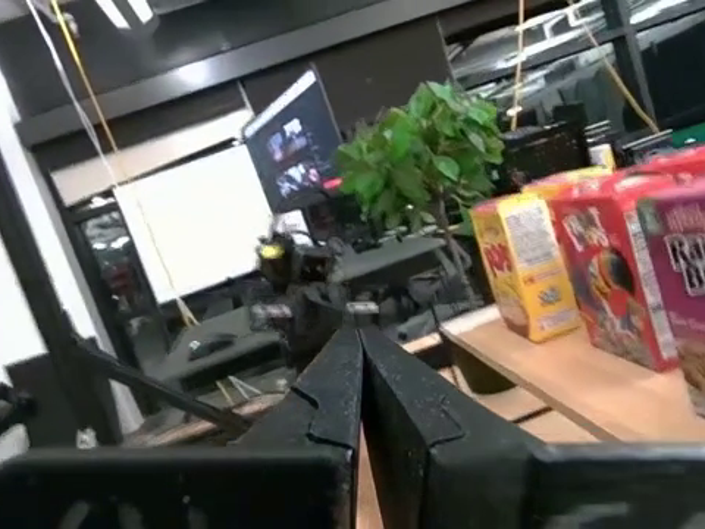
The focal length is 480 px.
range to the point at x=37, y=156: 3.5m
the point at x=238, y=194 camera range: 3.4m
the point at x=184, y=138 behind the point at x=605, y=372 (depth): 3.2m
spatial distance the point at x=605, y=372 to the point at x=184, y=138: 3.7m
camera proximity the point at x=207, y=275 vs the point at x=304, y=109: the point at x=304, y=109
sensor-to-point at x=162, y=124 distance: 3.5m
